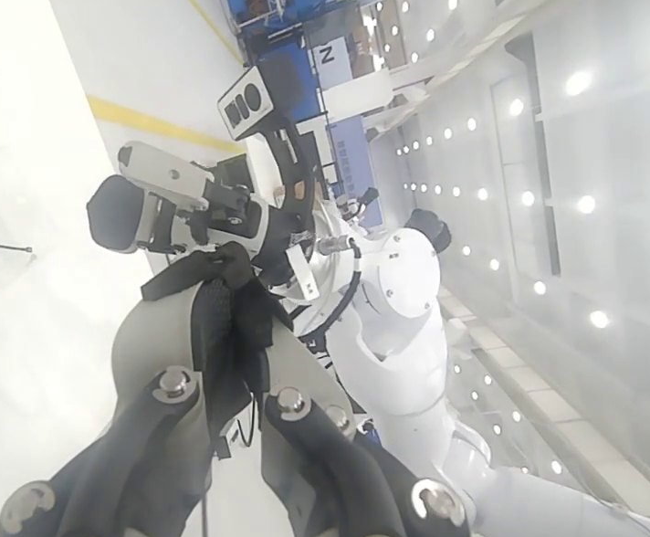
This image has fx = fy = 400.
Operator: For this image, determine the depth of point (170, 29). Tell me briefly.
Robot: In camera coordinates, point (170, 29) has a depth of 298 centimeters.
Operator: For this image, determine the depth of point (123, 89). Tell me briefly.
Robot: In camera coordinates, point (123, 89) has a depth of 206 centimeters.
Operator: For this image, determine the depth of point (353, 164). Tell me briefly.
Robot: In camera coordinates, point (353, 164) has a depth of 600 centimeters.
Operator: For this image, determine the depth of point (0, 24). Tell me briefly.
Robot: In camera coordinates, point (0, 24) has a depth of 38 centimeters.
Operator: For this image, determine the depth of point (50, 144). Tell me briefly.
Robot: In camera coordinates, point (50, 144) has a depth of 42 centimeters.
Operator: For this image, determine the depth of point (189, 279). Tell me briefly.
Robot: In camera coordinates, point (189, 279) has a depth of 12 centimeters.
